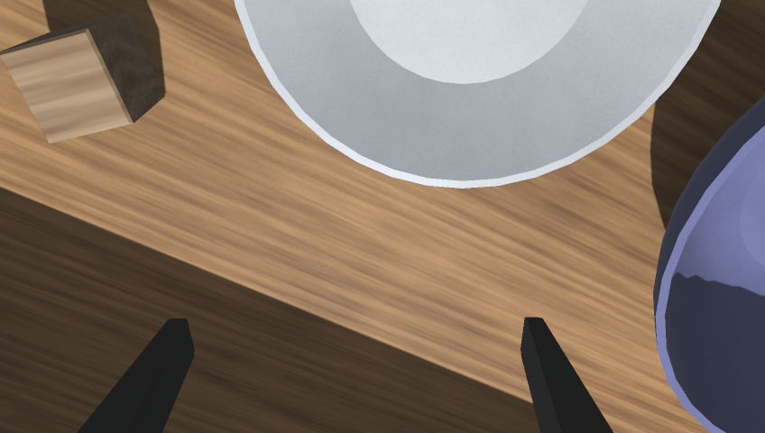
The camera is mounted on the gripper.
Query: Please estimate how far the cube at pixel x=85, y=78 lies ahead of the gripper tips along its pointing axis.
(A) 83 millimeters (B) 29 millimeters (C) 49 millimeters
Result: (A)
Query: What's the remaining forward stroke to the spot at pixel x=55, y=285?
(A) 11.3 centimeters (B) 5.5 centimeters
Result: (A)
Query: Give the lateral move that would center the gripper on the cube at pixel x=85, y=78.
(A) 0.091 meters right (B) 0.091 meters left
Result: (B)
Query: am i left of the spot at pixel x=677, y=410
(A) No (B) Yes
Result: (B)
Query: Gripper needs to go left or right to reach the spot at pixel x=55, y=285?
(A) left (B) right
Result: (A)
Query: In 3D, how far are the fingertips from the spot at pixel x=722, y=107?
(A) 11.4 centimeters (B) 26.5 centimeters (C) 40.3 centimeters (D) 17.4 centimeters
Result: (D)
